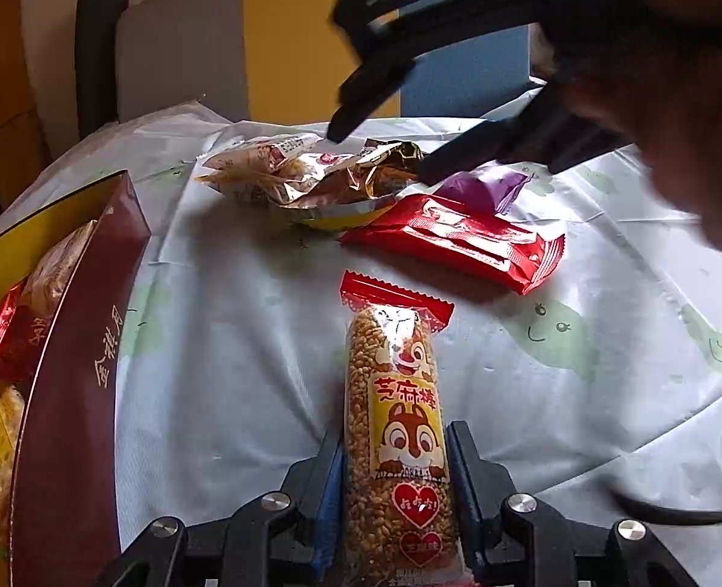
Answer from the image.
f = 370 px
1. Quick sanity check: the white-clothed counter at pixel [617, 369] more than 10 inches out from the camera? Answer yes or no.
no
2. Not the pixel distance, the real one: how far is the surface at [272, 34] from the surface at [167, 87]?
approx. 11.6 inches
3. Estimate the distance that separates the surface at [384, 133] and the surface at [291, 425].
approx. 12.8 inches
